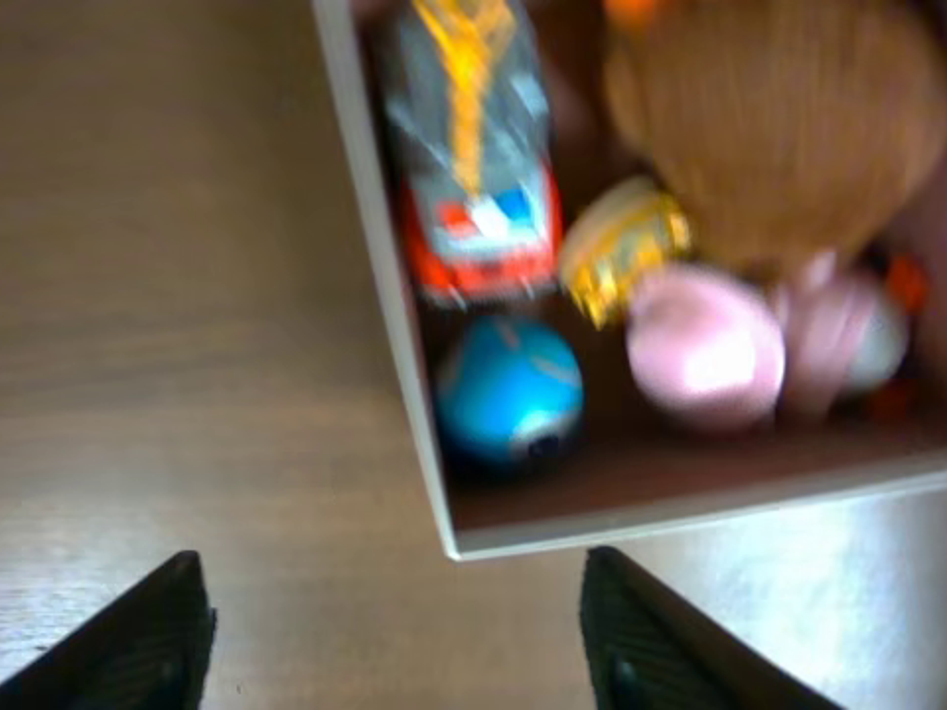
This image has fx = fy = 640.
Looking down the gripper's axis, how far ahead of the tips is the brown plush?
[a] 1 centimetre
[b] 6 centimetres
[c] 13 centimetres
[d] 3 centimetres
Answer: c
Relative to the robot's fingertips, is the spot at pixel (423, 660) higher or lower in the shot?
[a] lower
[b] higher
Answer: a
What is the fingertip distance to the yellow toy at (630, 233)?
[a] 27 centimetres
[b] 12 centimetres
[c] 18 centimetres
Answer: c
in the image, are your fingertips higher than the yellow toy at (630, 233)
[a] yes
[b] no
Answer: b
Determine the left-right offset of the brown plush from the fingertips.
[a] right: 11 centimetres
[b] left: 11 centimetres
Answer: a
